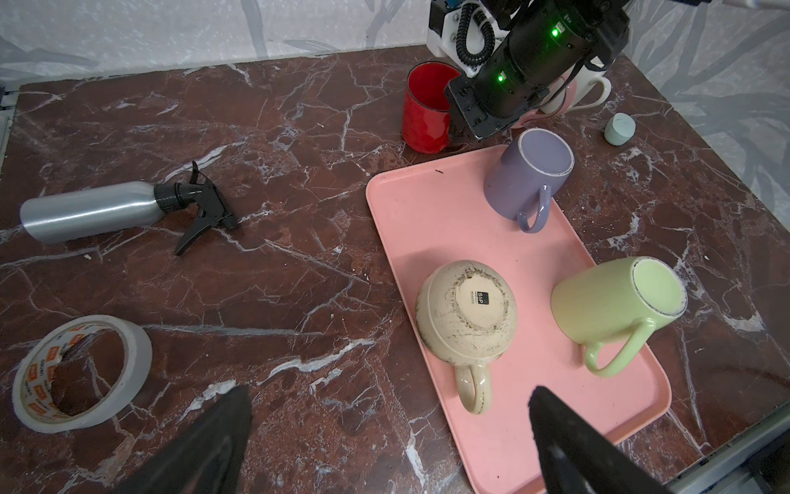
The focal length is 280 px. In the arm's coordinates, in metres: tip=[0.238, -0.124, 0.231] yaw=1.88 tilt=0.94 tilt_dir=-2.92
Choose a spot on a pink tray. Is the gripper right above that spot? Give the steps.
Pink tray: pixel (427, 214)
Going straight down, the gripper lands at: (365, 400)
Error right in the image: about 0.080 m
Error up in the image: about 0.216 m
Image right, in the arm's axes = (cos(yaw), sin(yaw)) = (cos(1.88), sin(1.88)) = (-0.304, 0.953)
Image up, in the arm's axes = (-sin(yaw), cos(yaw)) = (-0.953, -0.304)
Move = error right * image right + error up * image up = 0.080 * (-0.304, 0.953) + 0.216 * (-0.953, -0.304) = (-0.230, 0.011) m
New position = tip + move = (0.238, -0.124) + (-0.230, 0.011) = (0.008, -0.113) m
Length of the move = sqrt((-0.230)^2 + 0.011^2) = 0.230 m
Lined up (within 0.02 m)? 0.230 >= 0.02, so no
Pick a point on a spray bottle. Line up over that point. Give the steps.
Spray bottle: pixel (89, 211)
Going straight down, the gripper lands at: (365, 400)
Error right in the image: about -0.303 m
Error up in the image: about 0.172 m
Image right, in the arm's axes = (cos(yaw), sin(yaw)) = (cos(1.88), sin(1.88)) = (-0.304, 0.953)
Image up, in the arm's axes = (-sin(yaw), cos(yaw)) = (-0.953, -0.304)
Move = error right * image right + error up * image up = -0.303 * (-0.304, 0.953) + 0.172 * (-0.953, -0.304) = (-0.072, -0.341) m
New position = tip + move = (0.238, -0.124) + (-0.072, -0.341) = (0.166, -0.465) m
Length of the move = sqrt((-0.072)^2 + (-0.341)^2) = 0.349 m
Lined up already (within 0.02 m)? 0.349 >= 0.02, so no
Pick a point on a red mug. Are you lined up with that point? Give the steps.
Red mug: pixel (425, 111)
Going straight down, the gripper lands at: (365, 400)
Error right in the image: about 0.065 m
Error up in the image: about 0.315 m
Image right, in the arm's axes = (cos(yaw), sin(yaw)) = (cos(1.88), sin(1.88)) = (-0.304, 0.953)
Image up, in the arm's axes = (-sin(yaw), cos(yaw)) = (-0.953, -0.304)
Move = error right * image right + error up * image up = 0.065 * (-0.304, 0.953) + 0.315 * (-0.953, -0.304) = (-0.320, -0.034) m
New position = tip + move = (0.238, -0.124) + (-0.320, -0.034) = (-0.082, -0.158) m
Length of the move = sqrt((-0.320)^2 + (-0.034)^2) = 0.322 m
Lined up (within 0.02 m)? 0.322 >= 0.02, so no
